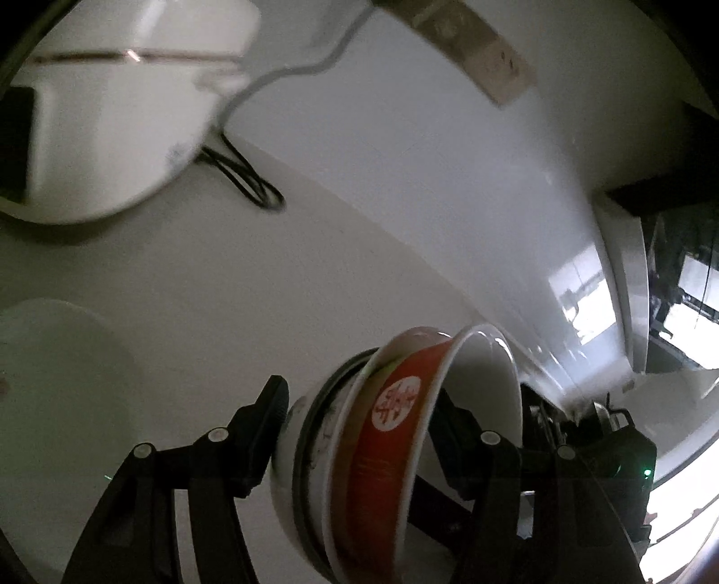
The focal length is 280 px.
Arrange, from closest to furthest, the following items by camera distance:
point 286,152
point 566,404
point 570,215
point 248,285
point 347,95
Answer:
point 248,285 → point 347,95 → point 286,152 → point 570,215 → point 566,404

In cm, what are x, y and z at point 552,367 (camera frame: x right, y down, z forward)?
(60.6, 18.9, 68.3)

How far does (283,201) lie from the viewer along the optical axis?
1.116 ft

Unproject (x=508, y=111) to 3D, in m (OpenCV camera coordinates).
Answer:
(0.209, -0.269, 0.264)

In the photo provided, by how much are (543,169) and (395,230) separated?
0.268 metres

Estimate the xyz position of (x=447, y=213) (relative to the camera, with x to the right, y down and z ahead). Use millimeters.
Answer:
(140, -144, 391)

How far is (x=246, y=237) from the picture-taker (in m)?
0.262

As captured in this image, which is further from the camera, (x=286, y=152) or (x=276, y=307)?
(x=286, y=152)

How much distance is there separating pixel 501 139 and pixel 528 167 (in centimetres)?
6.8

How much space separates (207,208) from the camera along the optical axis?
9.58 inches

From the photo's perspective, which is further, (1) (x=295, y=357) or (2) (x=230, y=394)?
(1) (x=295, y=357)

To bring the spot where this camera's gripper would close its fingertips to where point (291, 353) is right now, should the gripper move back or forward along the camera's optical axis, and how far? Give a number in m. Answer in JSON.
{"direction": "forward", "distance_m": 0.094}

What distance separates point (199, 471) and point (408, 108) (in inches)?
15.36

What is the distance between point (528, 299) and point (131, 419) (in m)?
0.652

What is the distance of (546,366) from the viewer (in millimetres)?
678

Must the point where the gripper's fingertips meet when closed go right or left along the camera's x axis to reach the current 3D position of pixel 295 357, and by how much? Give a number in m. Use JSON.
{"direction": "left", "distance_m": 0.051}

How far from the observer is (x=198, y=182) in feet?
0.811

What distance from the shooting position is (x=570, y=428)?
61.4 centimetres

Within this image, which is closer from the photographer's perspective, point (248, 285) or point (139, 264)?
point (139, 264)

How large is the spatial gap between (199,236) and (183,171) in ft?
0.334

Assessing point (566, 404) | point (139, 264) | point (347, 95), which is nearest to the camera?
point (139, 264)

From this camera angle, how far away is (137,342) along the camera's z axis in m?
0.141

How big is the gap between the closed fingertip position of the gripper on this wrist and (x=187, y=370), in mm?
118

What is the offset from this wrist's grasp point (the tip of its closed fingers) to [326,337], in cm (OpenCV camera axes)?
(-2.8, -0.6, 13.0)

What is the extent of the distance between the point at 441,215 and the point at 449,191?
0.041 meters

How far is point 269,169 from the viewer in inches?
13.14

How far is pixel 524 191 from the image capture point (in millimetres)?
352
